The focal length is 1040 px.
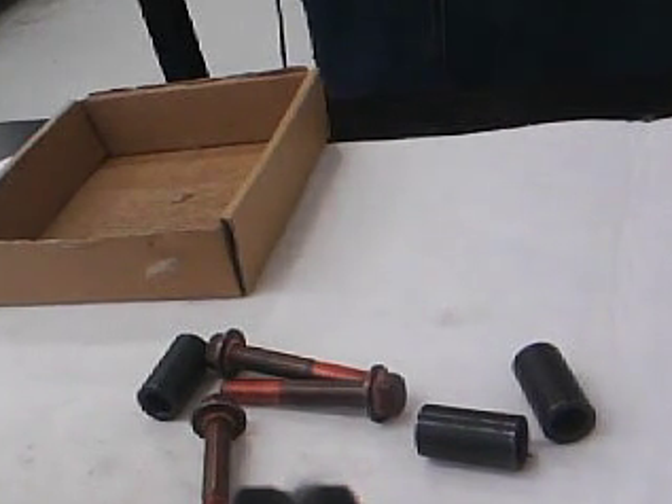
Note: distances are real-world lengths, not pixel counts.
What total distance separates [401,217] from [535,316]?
0.105m

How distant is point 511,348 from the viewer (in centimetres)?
39.0

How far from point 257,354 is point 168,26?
1213 millimetres

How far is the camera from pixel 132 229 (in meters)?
0.535

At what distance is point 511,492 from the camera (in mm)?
330

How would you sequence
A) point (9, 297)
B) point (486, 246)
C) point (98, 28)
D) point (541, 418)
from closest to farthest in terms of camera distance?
point (541, 418) < point (486, 246) < point (9, 297) < point (98, 28)

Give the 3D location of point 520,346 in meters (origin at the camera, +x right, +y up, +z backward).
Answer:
(0.068, -0.035, -0.389)

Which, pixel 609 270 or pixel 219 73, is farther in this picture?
pixel 219 73

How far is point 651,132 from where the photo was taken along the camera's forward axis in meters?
0.501

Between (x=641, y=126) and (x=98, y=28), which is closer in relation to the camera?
(x=641, y=126)

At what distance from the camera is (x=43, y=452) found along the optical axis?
39.9 centimetres

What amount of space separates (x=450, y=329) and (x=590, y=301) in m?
0.054

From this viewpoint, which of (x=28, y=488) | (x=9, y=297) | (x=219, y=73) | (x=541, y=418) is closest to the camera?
(x=541, y=418)

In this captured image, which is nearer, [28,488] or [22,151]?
[28,488]

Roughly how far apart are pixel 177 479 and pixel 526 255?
0.173m

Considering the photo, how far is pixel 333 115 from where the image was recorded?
1.971ft

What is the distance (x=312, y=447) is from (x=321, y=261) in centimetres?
12.4

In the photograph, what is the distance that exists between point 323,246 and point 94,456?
149 millimetres

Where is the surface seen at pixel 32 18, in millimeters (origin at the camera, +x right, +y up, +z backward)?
(-1052, 812, -3583)

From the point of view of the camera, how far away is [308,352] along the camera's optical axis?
416 mm

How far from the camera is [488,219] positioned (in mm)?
469

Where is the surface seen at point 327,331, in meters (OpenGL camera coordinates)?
(-0.004, -0.033, -0.425)

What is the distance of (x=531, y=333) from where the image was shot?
395mm
